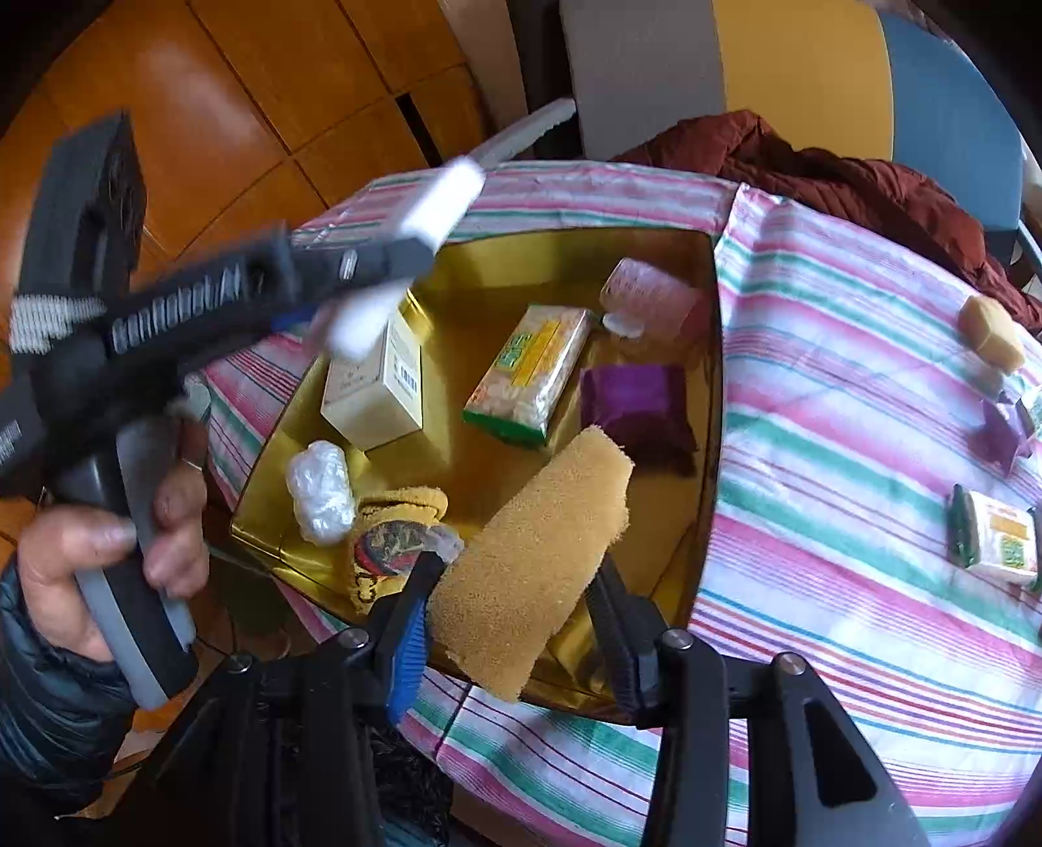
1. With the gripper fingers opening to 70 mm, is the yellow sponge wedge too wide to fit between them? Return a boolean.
False
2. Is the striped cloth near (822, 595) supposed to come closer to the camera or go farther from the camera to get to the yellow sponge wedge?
Closer.
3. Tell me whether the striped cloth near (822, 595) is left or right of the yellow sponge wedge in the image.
Right.
